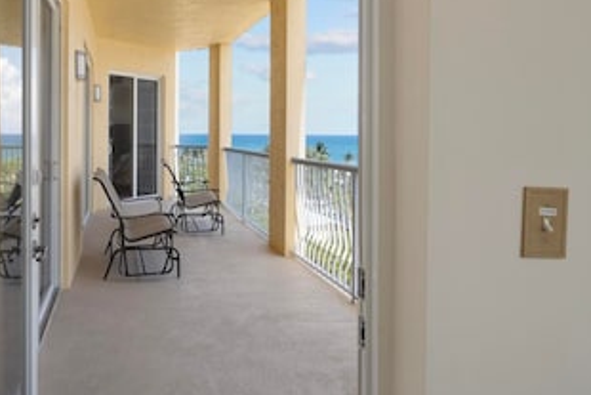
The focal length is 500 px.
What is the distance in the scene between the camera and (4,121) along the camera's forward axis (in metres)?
1.24

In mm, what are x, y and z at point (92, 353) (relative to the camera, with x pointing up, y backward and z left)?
(-852, -2632, 1112)

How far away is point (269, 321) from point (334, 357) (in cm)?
59

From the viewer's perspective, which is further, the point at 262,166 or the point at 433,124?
the point at 262,166

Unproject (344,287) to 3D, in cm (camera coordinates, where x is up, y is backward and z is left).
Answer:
(-67, -413, -31)

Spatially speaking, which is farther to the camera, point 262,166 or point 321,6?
point 321,6

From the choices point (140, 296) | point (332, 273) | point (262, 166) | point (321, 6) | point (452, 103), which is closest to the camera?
point (452, 103)

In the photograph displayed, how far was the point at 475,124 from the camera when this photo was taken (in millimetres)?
934

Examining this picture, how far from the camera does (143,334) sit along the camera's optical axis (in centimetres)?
296

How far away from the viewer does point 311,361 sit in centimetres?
286

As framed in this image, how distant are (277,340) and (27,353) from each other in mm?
1745

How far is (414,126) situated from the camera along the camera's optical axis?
0.95 m

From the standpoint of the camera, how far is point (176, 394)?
7.70 ft

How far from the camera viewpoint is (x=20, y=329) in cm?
145

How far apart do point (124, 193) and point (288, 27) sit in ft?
13.6

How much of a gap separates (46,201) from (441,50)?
2869mm

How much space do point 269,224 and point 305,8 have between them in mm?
2233

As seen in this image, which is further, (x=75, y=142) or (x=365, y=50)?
(x=75, y=142)

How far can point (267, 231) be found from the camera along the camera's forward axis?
5.93 m

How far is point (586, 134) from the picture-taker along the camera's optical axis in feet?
3.24

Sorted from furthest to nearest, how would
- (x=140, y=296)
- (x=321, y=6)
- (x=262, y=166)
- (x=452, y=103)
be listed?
(x=321, y=6) > (x=262, y=166) > (x=140, y=296) > (x=452, y=103)

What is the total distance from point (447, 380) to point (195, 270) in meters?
3.70

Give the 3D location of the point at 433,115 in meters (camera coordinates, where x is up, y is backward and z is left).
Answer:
(0.14, -0.91, -0.22)
